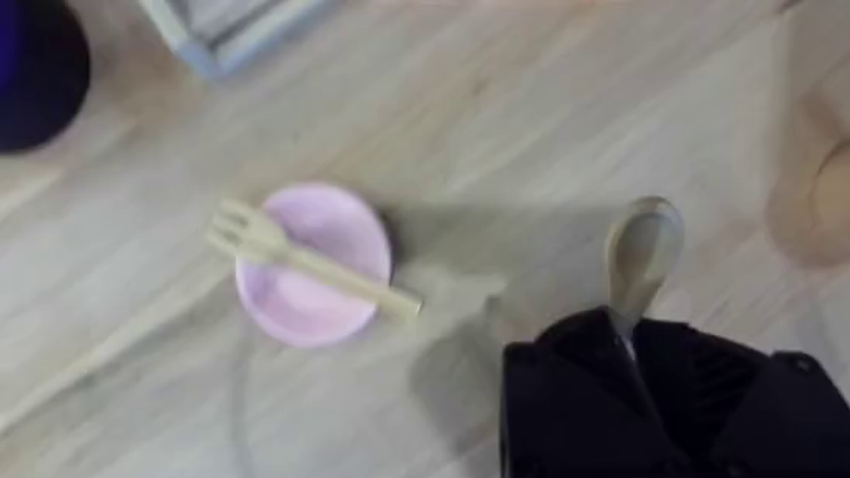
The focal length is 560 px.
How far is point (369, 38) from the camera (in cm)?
30.1
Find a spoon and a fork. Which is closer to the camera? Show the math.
Spoon: at (642, 266), depth ≈ 20.0 cm
Fork: at (310, 266), depth ≈ 29.6 cm
Compare the depths: 20.0 < 29.6
Closer to the camera: spoon
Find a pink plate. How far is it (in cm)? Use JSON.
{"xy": [310, 303], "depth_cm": 29.7}
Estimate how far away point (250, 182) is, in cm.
30.0
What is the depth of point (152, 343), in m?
0.298
